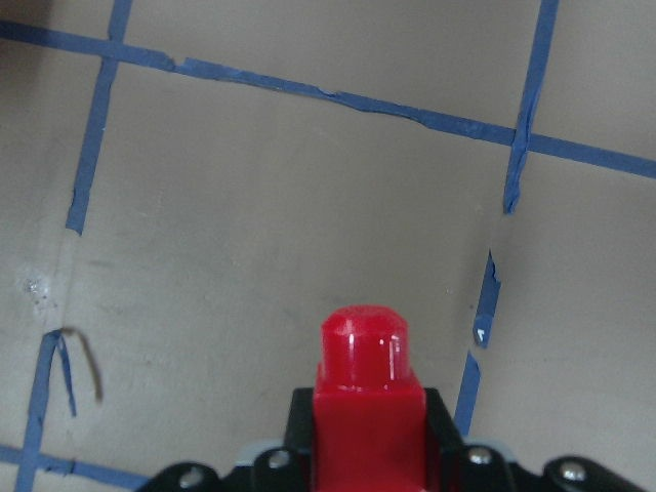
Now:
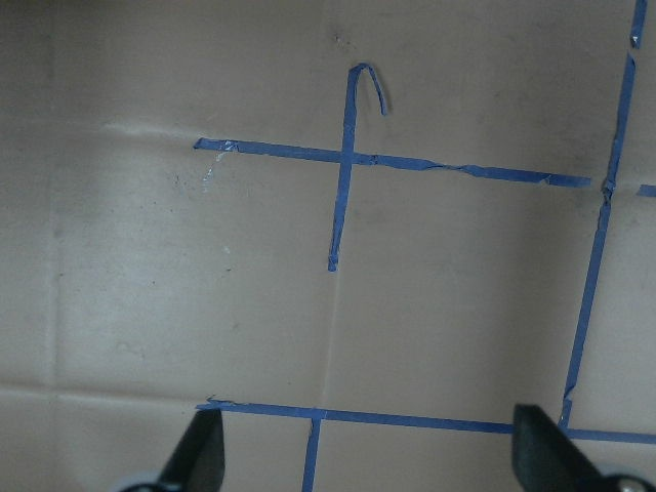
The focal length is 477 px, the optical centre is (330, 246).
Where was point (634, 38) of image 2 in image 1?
[480, 332]
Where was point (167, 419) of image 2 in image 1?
out of view
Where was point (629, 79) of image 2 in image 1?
[471, 391]
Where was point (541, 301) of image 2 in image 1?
out of view
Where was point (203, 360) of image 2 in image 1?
out of view
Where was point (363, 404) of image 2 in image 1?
out of view
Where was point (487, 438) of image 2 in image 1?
out of view
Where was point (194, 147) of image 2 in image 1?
out of view
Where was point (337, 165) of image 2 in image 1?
[17, 467]
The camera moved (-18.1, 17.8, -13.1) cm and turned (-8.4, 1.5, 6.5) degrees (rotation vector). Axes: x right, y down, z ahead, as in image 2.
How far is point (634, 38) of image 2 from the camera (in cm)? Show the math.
In image 1: (480, 332)
Lens distortion: small
With the camera's turn undone = (480, 332) rotated by (8.4, -1.5, -6.5) degrees = (469, 245)
Shift in y = 245 - 38 = 207 px
Pixels from centre = 245 - 246 = -1 px
Depth = (focal length · move down - pixels from centre · move ahead) / shift = (477 · 17.8 - (-1) · (-13.1)) / 207 = (8490.6 - 13.1) / 207 = 8477.5 / 207 = 41.0 cm
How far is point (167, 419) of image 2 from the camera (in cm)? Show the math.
In image 1: out of view, so can't triangulate
Depth ≈ 45.1 cm
